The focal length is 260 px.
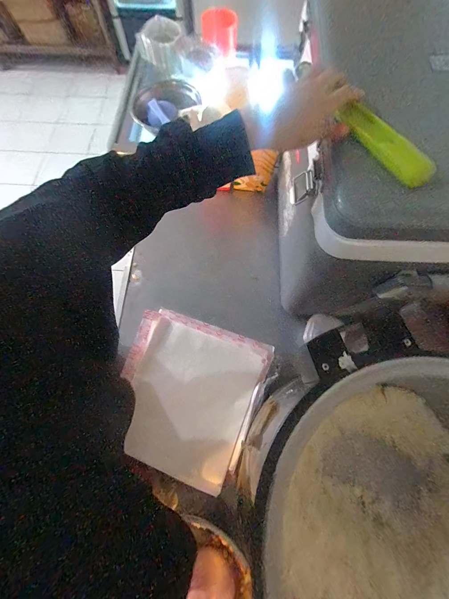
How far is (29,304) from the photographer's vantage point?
263 mm

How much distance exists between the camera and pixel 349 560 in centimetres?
33.2

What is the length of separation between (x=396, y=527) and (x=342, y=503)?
0.08 metres

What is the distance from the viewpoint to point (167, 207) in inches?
12.71

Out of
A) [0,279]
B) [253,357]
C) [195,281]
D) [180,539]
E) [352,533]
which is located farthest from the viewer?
[195,281]

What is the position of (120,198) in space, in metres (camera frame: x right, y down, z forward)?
(-0.111, -0.108, 0.276)

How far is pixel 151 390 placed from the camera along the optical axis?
0.56 metres

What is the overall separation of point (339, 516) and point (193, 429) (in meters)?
0.29

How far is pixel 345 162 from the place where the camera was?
29.2 centimetres

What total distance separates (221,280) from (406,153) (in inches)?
18.68

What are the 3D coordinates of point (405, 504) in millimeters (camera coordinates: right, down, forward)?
(291, 330, 417)

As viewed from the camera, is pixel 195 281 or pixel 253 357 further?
pixel 195 281

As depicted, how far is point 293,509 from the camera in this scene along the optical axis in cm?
33.4

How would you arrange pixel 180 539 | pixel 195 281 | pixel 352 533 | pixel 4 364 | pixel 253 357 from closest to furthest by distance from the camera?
pixel 4 364 → pixel 180 539 → pixel 352 533 → pixel 253 357 → pixel 195 281

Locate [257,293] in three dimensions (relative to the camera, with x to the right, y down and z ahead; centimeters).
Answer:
(8.4, -1.5, 66.5)

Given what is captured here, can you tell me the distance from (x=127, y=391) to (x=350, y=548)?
36.9 centimetres

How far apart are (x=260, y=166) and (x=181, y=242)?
0.28 metres

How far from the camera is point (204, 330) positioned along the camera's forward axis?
0.59m

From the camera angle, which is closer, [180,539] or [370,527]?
[180,539]

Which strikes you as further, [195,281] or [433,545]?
[195,281]

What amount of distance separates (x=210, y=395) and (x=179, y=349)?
123mm

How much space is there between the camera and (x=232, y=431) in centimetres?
53.9

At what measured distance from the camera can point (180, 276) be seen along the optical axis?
69.1 cm
